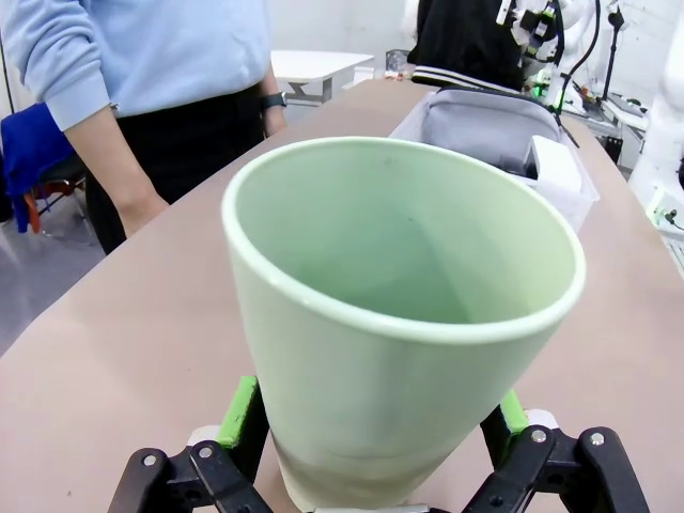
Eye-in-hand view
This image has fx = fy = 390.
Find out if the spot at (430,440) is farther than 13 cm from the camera No.
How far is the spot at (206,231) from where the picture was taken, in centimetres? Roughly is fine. The spot at (206,231) sits about 36 cm away.
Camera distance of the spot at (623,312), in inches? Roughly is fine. Looks like 11 in.
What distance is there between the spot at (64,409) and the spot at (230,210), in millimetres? Approximately 232 mm.
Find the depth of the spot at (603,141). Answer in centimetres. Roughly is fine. Somewhere near 152 cm.
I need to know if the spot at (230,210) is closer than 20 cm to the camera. Yes.
